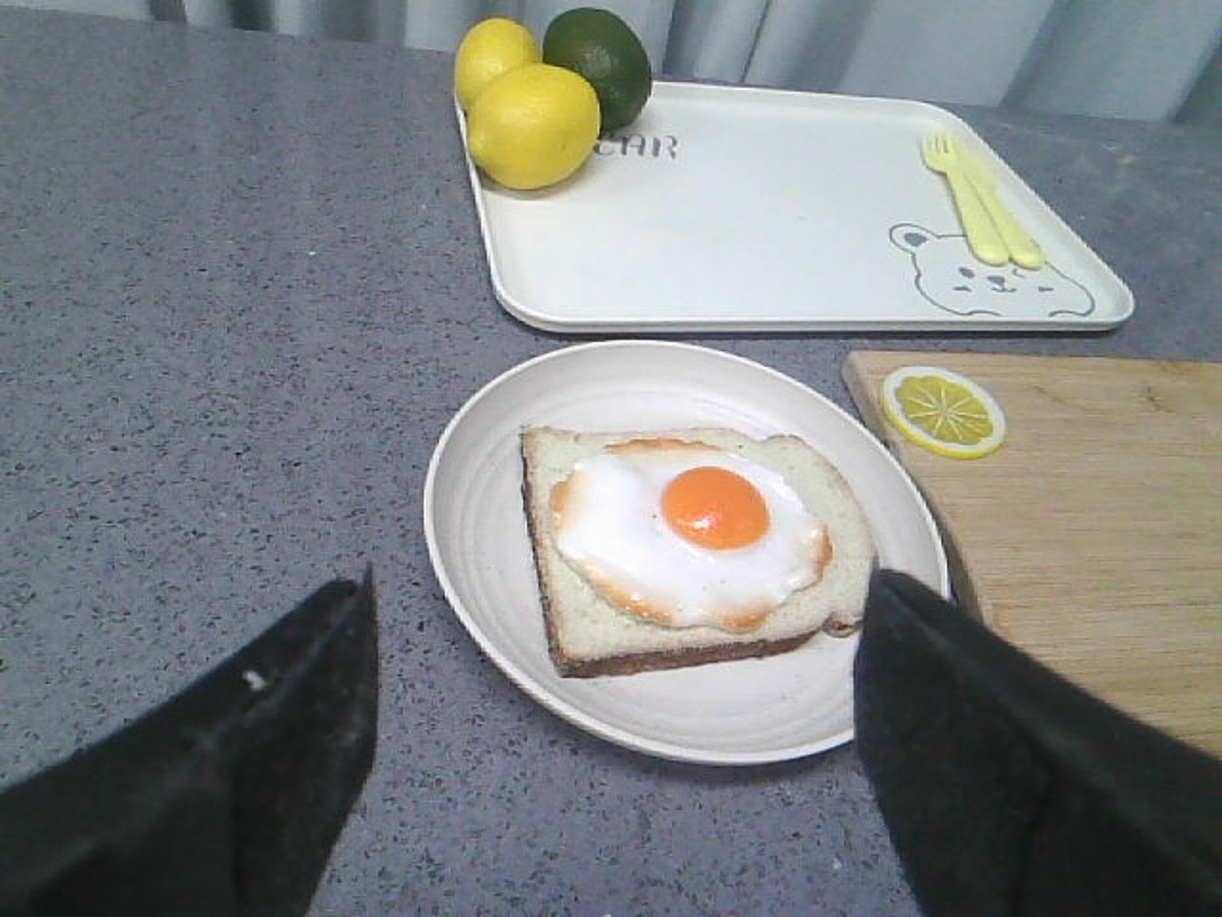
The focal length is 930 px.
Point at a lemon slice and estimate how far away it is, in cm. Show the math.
Pixel: (944, 409)
Edge pixels: (882, 385), (1006, 440)
Size in pixels = sqrt((1006 - 882)^2 + (440 - 385)^2) = 136 px
Real size: about 6.0 cm
Depth = focal length * real size / size in pixels = 930 * 6.0 / 136 = 41.0 cm
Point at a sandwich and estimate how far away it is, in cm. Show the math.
Pixel: (692, 541)
Edge pixels: (533, 552), (873, 552)
Size in pixels = 873 - 533 = 340 px
Real size: about 13.0 cm
Depth = focal length * real size / size in pixels = 930 * 13.0 / 340 = 35.6 cm
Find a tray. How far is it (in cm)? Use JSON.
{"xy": [766, 218], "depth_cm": 57.0}
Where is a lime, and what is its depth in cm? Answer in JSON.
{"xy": [598, 56], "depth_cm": 56.8}
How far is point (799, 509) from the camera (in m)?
0.361
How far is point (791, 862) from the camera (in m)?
0.285
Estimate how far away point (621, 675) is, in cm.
31.7
